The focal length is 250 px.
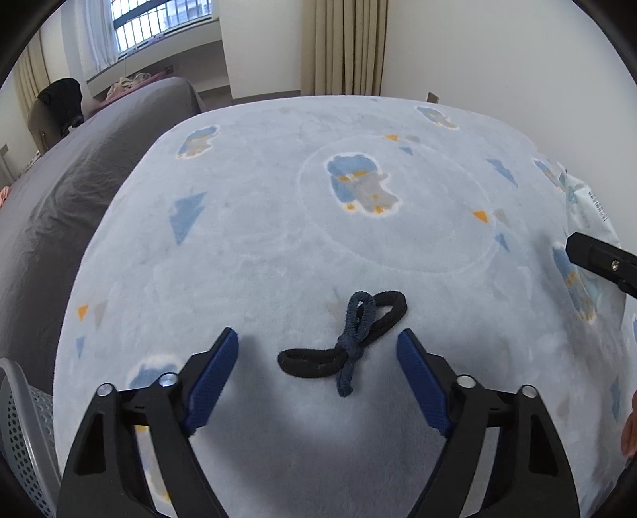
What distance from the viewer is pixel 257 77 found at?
129.4 cm

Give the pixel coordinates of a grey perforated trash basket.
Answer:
(24, 438)

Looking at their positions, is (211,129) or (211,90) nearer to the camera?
(211,129)

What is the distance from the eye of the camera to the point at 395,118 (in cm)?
27.5

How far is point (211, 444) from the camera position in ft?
0.292

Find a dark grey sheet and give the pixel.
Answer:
[60, 191]

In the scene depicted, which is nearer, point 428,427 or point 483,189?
point 428,427

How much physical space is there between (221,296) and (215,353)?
5.3 centimetres

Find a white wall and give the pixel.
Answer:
(518, 60)

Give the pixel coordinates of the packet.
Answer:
[589, 207]

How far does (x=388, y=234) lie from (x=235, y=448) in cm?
15.7

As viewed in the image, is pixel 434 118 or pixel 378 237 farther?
pixel 434 118

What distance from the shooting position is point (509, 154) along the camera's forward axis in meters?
0.247

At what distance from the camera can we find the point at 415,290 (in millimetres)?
136

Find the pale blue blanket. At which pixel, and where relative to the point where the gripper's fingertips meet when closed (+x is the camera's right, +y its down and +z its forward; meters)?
(279, 239), offset (-0.026, -0.053, 0.027)

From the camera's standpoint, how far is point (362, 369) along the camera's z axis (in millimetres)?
113

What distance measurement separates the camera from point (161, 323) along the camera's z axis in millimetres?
124

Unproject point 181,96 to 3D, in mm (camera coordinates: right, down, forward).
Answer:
(-482, -595, 595)

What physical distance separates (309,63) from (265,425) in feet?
5.708

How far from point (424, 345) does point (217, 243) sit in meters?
0.145

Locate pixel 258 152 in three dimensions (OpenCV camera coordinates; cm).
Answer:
(-6.2, -11.6, 22.2)

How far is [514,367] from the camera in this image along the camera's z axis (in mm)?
105
